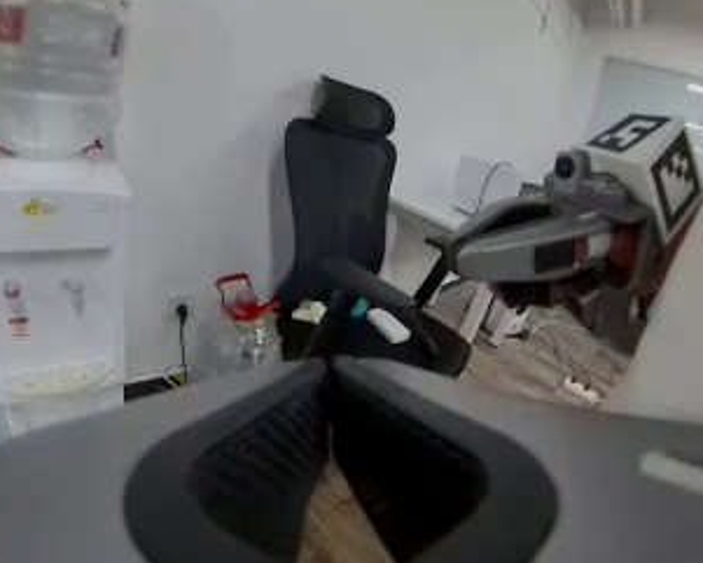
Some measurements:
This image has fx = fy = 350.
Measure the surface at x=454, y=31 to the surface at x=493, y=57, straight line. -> ~44.9 cm
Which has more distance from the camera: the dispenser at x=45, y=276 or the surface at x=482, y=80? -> the surface at x=482, y=80
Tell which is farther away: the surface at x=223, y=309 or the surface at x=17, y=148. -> the surface at x=223, y=309
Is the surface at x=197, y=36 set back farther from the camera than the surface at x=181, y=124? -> nope
